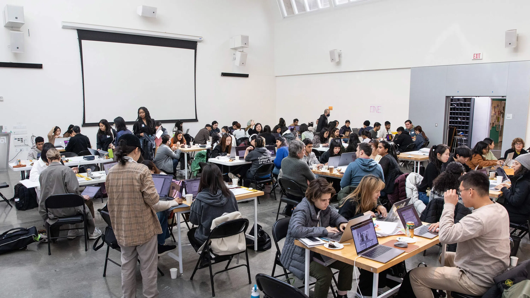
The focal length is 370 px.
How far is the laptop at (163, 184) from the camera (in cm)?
460.9
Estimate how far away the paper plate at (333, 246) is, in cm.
310.7
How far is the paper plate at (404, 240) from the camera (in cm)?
328.9
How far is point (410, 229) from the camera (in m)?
3.40
